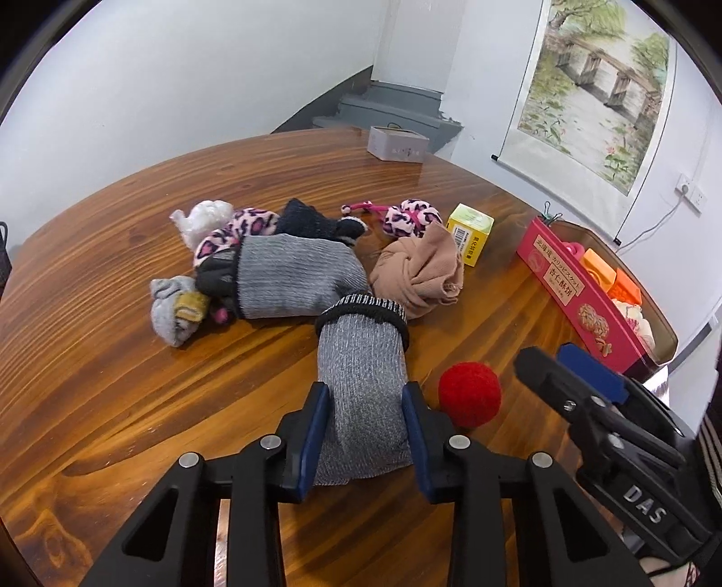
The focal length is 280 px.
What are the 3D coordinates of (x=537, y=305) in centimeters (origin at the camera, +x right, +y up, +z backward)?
(18.7, 1.3, -25.9)

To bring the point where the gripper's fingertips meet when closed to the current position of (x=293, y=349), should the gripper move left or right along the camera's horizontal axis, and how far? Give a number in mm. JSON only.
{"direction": "left", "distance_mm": 48}

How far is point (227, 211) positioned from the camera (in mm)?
243

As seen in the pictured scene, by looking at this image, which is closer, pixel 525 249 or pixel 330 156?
pixel 525 249

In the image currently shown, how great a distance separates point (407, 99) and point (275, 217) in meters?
1.893

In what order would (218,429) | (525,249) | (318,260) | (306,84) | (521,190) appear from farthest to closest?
(306,84), (521,190), (525,249), (318,260), (218,429)

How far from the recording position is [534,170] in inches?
41.29

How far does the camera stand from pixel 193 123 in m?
1.100

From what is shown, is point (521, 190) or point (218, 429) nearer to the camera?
point (218, 429)

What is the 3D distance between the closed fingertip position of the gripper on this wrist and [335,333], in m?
0.032

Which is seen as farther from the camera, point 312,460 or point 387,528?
point 387,528

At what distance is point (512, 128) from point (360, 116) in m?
1.017

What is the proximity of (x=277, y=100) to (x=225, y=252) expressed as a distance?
186.1 cm

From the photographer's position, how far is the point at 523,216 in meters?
0.434

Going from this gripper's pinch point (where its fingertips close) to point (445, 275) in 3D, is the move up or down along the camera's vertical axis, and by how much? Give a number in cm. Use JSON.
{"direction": "up", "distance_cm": 5.9}

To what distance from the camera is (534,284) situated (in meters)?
0.285

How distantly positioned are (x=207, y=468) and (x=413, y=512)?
0.367 feet

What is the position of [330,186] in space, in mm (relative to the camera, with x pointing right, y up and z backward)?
(-49, 190, -368)

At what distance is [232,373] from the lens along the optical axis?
164 mm

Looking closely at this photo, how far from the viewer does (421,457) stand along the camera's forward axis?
0.075 metres

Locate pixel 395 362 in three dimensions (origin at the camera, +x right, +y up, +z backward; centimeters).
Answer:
(1.4, -2.1, -13.1)

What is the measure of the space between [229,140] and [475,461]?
76.66 inches

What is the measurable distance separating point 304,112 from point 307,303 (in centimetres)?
200.4

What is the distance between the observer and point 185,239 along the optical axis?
0.210 m

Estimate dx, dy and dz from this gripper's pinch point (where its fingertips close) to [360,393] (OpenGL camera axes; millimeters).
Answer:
(-2, 2, 14)

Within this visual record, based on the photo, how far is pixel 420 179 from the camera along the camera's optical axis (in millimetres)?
446

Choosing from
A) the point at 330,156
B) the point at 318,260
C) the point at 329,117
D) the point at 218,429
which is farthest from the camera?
the point at 329,117
